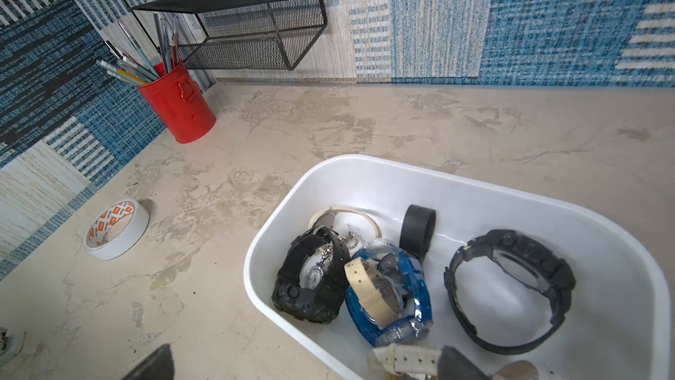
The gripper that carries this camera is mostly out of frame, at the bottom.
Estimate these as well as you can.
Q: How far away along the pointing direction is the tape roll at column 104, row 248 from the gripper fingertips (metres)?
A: roughly 0.255 metres
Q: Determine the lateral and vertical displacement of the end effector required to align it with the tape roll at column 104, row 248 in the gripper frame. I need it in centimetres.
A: left: 28.8 centimetres, down: 12.3 centimetres
